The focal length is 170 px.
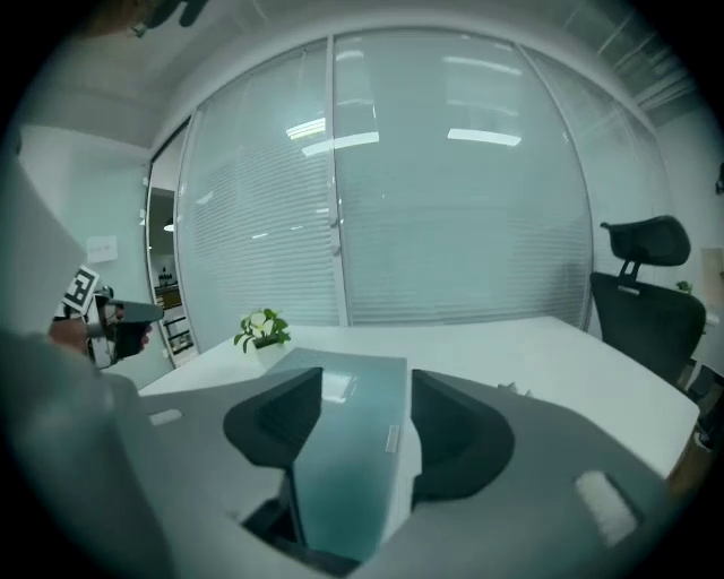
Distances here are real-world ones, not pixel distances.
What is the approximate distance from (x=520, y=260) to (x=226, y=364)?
96.7 centimetres

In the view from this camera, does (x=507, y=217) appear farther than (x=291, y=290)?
No

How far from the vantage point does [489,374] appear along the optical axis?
27.6 cm

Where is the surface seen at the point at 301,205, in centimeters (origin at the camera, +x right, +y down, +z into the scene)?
(-23.0, -30.2, 57.3)

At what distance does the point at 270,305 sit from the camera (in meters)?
0.666

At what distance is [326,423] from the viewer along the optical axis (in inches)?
6.43

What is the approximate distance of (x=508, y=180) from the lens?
0.419 metres

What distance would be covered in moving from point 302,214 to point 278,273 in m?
0.246

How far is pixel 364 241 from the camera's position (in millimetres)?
552

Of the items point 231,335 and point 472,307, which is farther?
point 231,335

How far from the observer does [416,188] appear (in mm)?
490

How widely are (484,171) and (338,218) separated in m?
0.523

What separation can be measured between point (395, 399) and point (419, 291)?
0.406m

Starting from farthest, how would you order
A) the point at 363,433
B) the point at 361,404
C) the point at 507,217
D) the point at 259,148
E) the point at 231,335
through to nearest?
1. the point at 231,335
2. the point at 259,148
3. the point at 507,217
4. the point at 361,404
5. the point at 363,433

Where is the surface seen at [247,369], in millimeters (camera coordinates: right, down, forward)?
(-297, 209, 360)

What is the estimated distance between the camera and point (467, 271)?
19.97 inches

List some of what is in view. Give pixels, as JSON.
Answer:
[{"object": "folder", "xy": [346, 476]}]

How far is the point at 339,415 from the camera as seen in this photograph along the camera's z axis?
17.4cm
